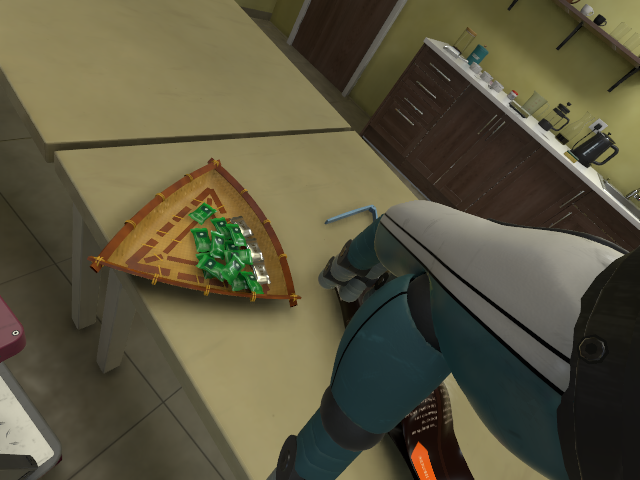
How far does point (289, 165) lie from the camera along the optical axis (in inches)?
28.44

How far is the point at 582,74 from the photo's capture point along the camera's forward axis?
8.107 ft

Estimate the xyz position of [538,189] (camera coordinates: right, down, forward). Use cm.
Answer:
(158.0, -36.5, 240.4)

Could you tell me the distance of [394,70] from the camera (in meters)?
3.180

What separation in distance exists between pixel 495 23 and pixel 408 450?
10.652 ft

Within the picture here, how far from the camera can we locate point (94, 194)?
45.0 centimetres

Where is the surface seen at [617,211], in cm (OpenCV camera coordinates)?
(196.8, -18.9, 219.8)

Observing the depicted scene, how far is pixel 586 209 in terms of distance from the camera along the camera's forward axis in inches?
90.00

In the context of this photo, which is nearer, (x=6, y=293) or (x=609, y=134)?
(x=6, y=293)

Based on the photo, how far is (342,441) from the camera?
10.0 cm

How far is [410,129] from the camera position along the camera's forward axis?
2742 mm

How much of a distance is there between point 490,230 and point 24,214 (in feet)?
5.107

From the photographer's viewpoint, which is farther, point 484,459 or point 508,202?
point 508,202

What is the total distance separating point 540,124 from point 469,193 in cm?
73.2

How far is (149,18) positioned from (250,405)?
90.1 cm

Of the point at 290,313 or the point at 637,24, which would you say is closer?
the point at 290,313

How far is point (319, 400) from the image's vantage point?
1.421 ft

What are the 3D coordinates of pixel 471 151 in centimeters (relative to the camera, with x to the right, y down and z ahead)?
(116.0, -67.8, 254.5)

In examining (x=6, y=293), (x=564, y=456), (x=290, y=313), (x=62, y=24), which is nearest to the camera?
(x=564, y=456)

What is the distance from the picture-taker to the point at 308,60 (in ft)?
11.520

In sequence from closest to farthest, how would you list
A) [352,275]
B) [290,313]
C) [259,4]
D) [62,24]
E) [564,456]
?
1. [564,456]
2. [352,275]
3. [290,313]
4. [62,24]
5. [259,4]

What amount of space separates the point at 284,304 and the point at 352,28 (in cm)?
340.0

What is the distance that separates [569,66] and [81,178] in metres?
3.236
